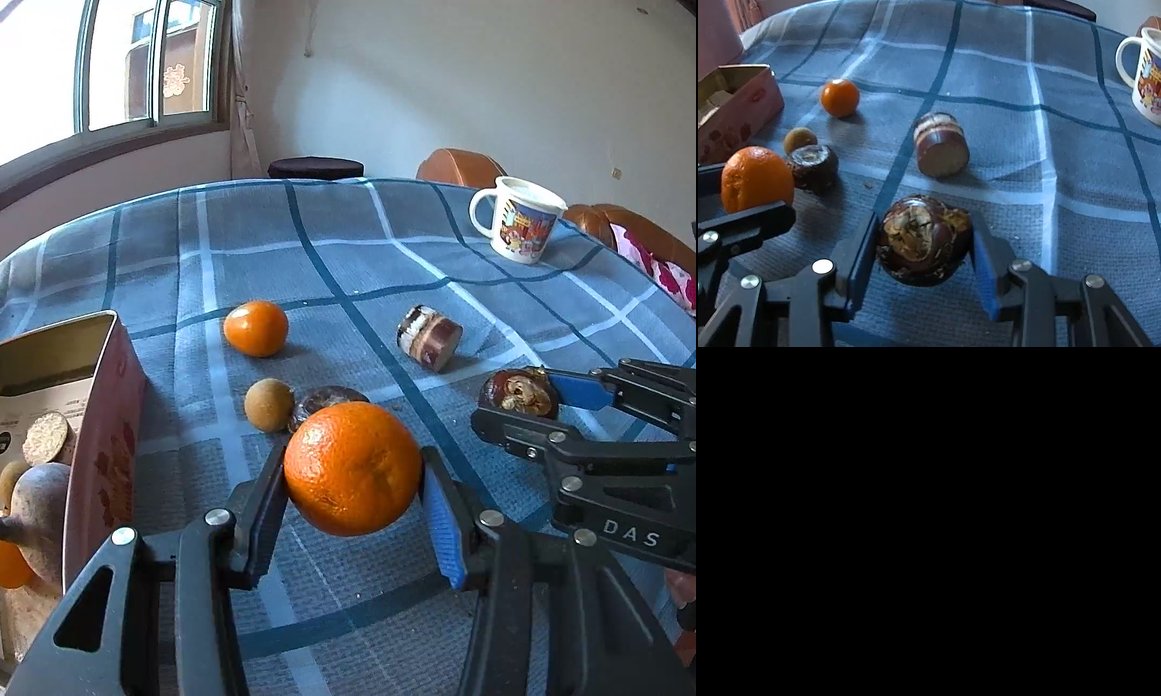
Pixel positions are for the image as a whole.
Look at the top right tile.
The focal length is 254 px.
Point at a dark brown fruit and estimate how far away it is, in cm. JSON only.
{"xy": [922, 245], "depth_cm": 9.4}
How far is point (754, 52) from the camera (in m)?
0.377
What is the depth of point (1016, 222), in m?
0.139
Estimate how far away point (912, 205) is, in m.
0.106
